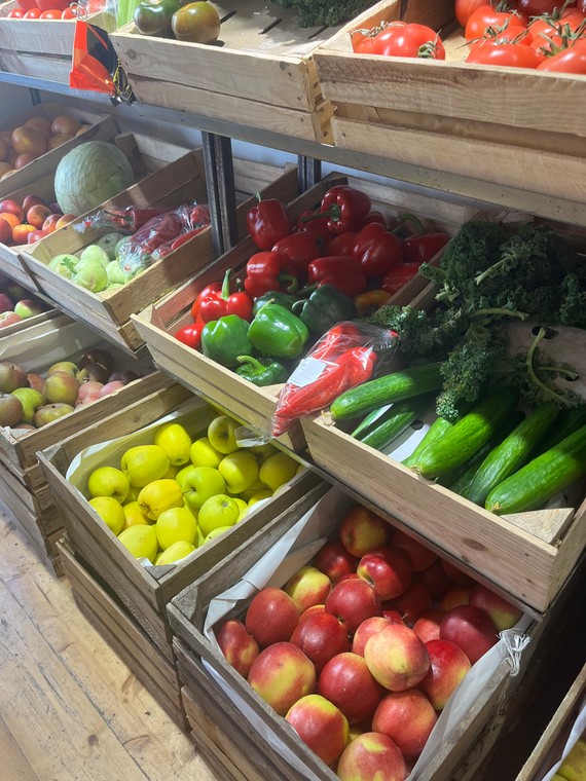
### How far away from the viewer does the wooden crate at (254, 705) sit? Say it as you would aloud.
Nine hundred sixty-six millimetres

### How far away from the viewer does the bunch of curly kale at (486, 305) sit? Say it as you would aloud.
One thousand twenty-five millimetres

### How far away from the viewer does the red apple at (282, 675) sit? Say it as you would aloud.
One thousand millimetres

### Estimate the distance that separates the wooden crate at (254, 705) and the red apple at (282, 675). Say it as you would aloud.
Fifty millimetres

### The red apple at (282, 675) — how wide is it in reality? Say it as you would aloud.
Seventy-four millimetres

### Before I do anything, I need to know how wide the wooden crate at (254, 705) is. Say it as you would aloud.
Three hundred seventy-three millimetres

